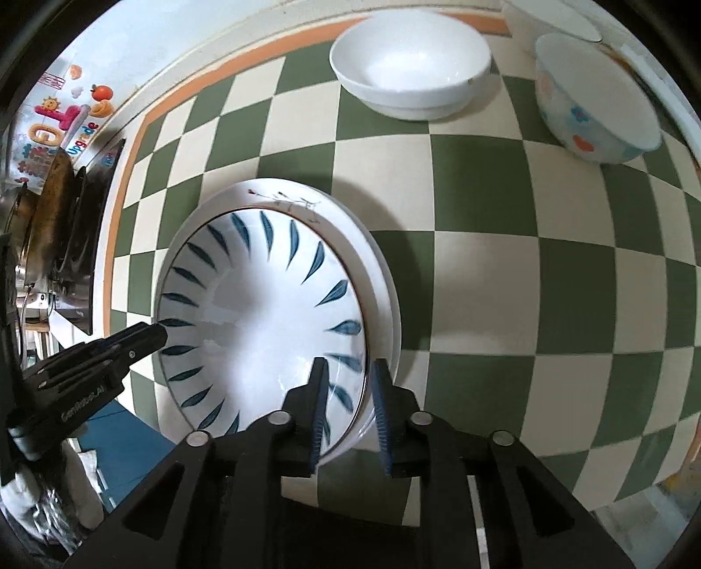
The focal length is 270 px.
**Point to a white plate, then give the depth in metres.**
<373, 261>, 0.138 metres

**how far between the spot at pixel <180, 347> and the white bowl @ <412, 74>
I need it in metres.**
0.305 metres

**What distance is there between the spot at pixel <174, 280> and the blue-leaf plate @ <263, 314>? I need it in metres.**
0.084 metres

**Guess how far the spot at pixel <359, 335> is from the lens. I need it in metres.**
0.142 metres

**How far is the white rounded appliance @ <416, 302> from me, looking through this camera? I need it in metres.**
The camera can't see the white rounded appliance from here.

